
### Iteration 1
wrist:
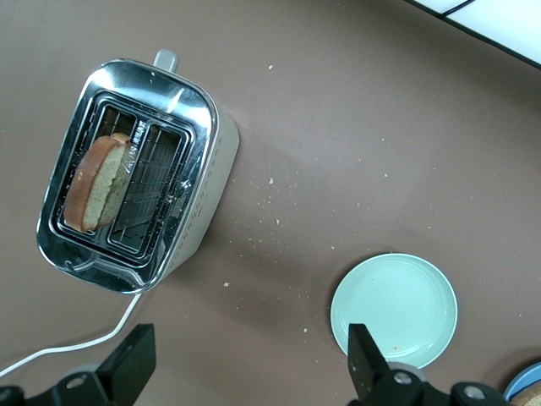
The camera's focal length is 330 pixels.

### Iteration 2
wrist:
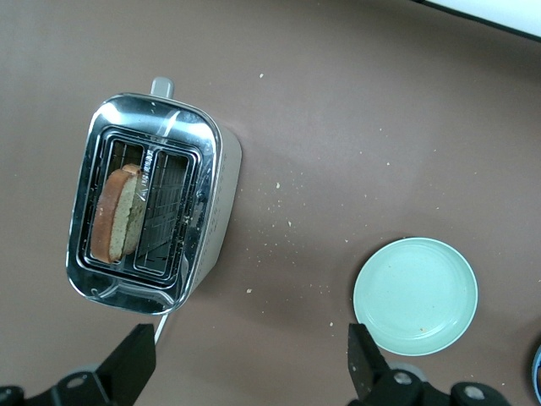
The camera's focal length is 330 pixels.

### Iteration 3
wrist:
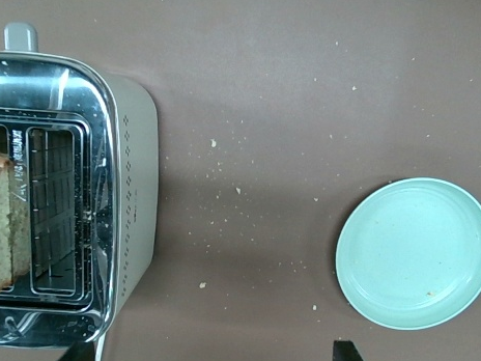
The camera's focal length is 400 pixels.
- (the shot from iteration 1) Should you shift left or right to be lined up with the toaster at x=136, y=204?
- left
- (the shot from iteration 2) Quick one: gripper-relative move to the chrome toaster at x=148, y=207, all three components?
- 134 millimetres left, 42 millimetres up, 216 millimetres forward
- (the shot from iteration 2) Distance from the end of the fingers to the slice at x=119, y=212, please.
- approx. 229 millimetres
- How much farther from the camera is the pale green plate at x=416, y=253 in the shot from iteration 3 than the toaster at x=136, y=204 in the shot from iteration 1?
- 132 millimetres
